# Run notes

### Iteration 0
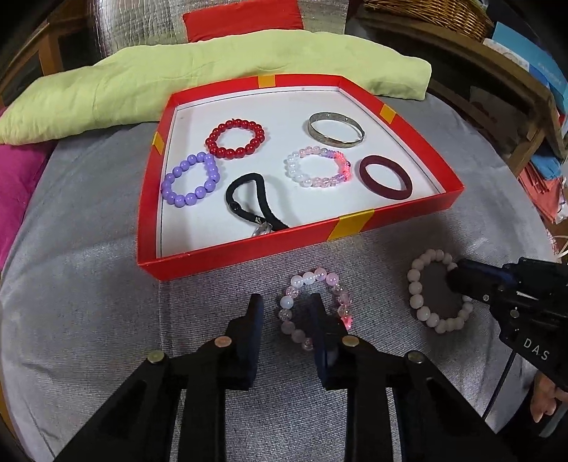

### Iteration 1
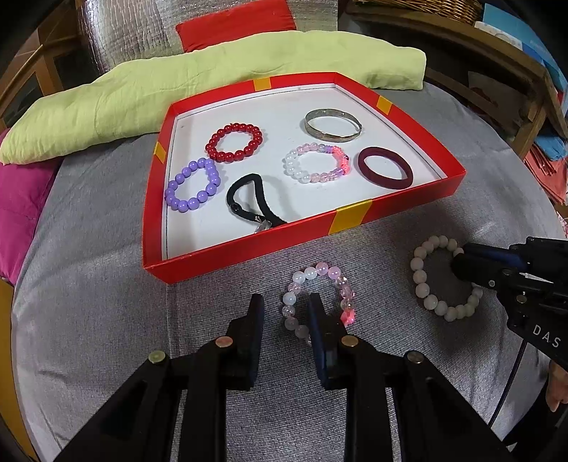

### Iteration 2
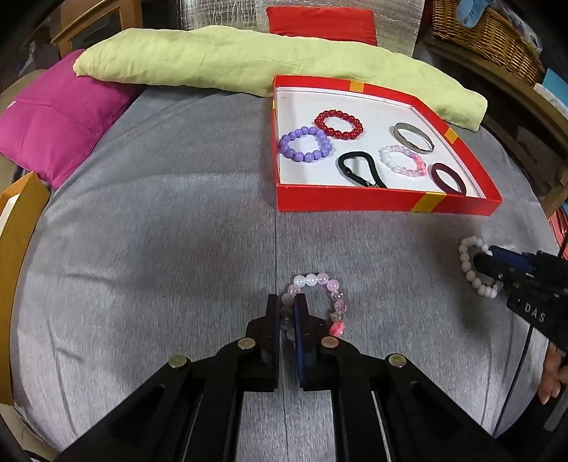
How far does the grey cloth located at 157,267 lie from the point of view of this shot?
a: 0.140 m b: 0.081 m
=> a
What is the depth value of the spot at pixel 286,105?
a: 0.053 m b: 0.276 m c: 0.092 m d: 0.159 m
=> b
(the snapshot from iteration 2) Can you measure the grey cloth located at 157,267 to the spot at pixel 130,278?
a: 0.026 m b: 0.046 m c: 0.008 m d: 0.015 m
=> a
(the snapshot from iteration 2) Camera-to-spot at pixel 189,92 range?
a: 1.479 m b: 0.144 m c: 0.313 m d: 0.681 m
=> c
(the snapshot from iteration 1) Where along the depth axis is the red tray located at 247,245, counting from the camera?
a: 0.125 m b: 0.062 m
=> a
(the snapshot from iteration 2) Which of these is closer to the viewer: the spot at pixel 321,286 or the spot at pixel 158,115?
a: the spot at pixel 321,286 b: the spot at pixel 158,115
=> a
